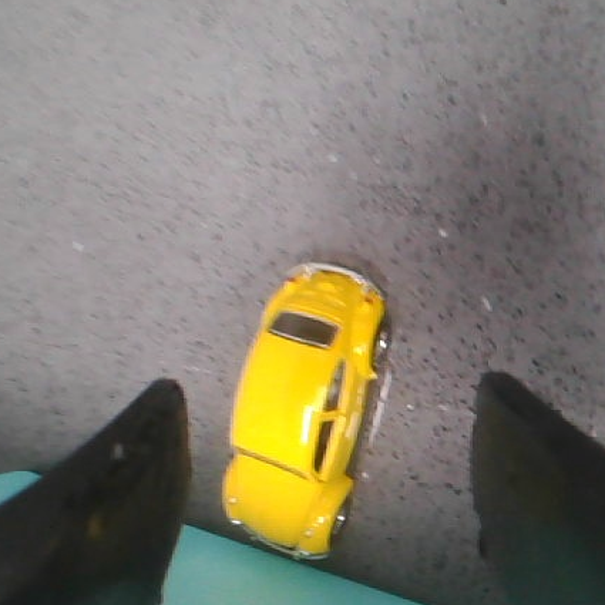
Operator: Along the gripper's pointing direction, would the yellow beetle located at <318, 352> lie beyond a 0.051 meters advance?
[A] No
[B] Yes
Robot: [B] Yes
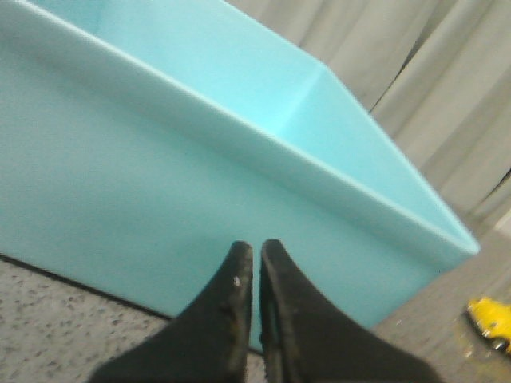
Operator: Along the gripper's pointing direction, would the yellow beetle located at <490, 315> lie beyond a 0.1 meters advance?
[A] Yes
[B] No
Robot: [A] Yes
